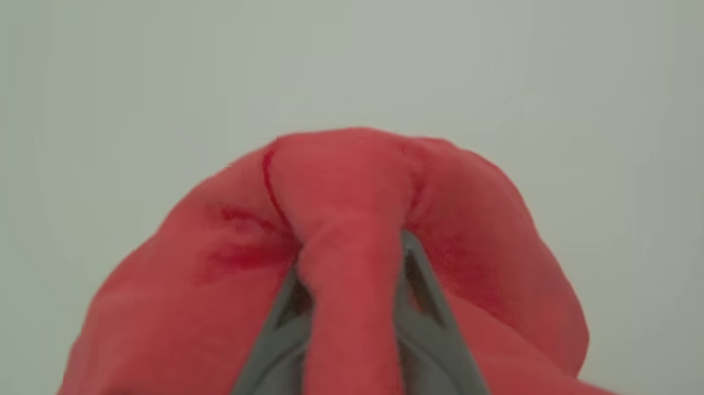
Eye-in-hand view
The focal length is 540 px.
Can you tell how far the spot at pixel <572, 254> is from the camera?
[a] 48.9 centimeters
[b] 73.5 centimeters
a

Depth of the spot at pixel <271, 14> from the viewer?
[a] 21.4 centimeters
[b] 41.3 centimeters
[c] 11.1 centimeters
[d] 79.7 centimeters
b

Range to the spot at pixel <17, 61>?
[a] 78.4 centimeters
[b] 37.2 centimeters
b

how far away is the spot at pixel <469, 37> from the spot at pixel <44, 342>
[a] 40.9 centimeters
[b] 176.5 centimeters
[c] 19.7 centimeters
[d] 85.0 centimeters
a

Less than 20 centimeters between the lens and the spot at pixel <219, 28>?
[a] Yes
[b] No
b

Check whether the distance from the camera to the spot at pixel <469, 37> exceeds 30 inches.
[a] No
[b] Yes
a

